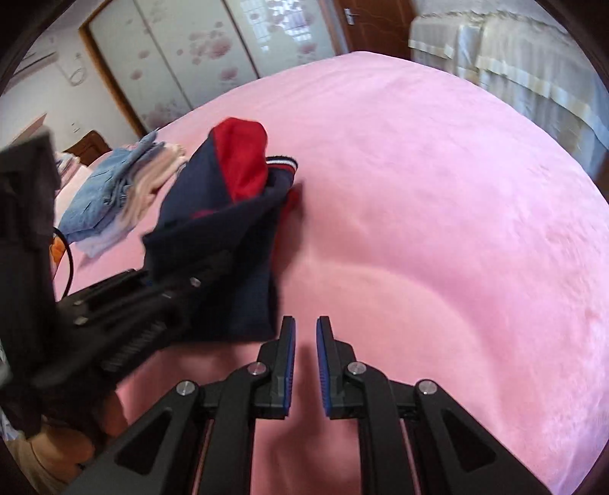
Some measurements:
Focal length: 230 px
The bed at (x=419, y=190) sits deeper in the scene than pixel (x=491, y=323), by 7.5 cm.
The estimated depth of pixel (x=439, y=264) from the camera is 14.3 cm.
A string stretched from the bed at (x=419, y=190) to pixel (x=484, y=385) would measure 16.4 cm.
Relative to the camera, pixel (x=307, y=414) sits at a depth of 11.5 cm.
Pixel (x=269, y=321) has a depth from the camera of 15.1 cm.
Comparing pixel (x=373, y=201) with pixel (x=484, y=385), the nearer to the camera is pixel (x=484, y=385).
The distance from the camera to pixel (x=178, y=271) is 11.8 cm.
